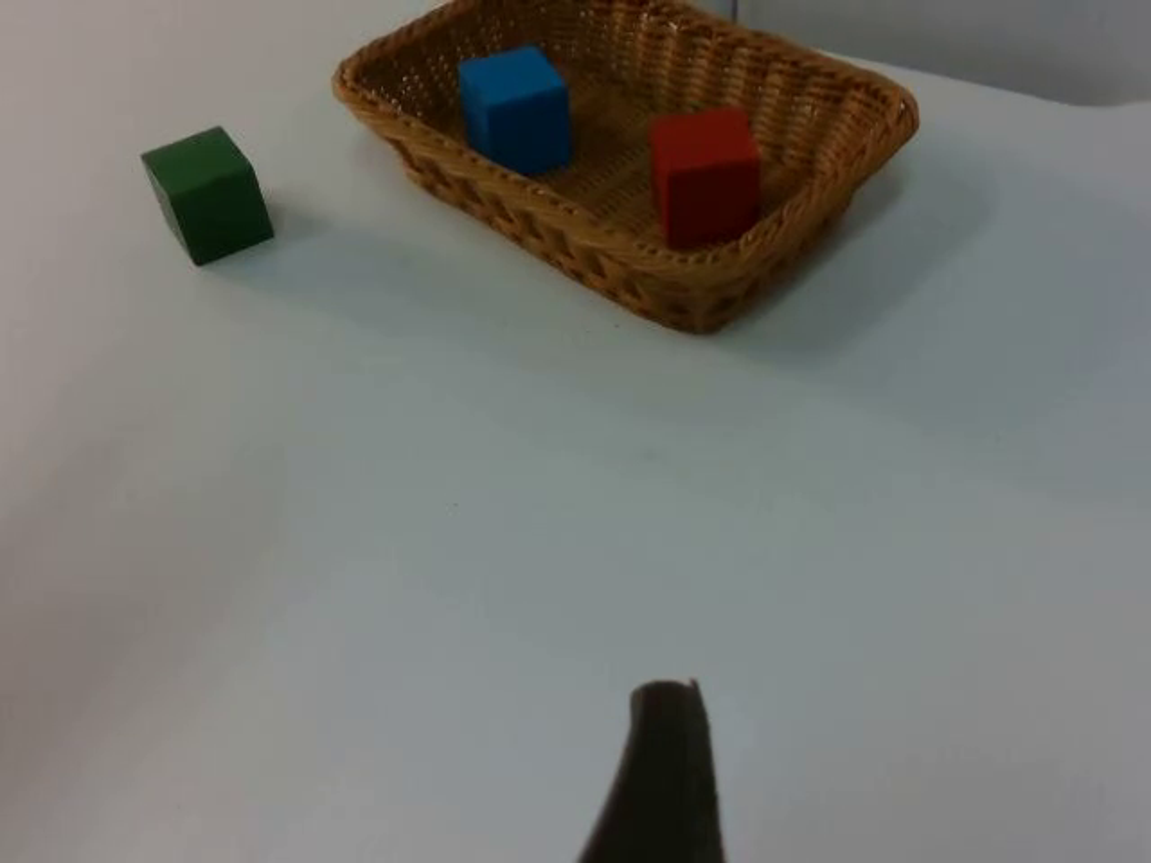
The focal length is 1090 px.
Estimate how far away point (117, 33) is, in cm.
81.2
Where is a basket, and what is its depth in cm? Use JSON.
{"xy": [594, 243], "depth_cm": 52.2}
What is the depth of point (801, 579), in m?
0.461
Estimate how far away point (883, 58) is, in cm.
75.0
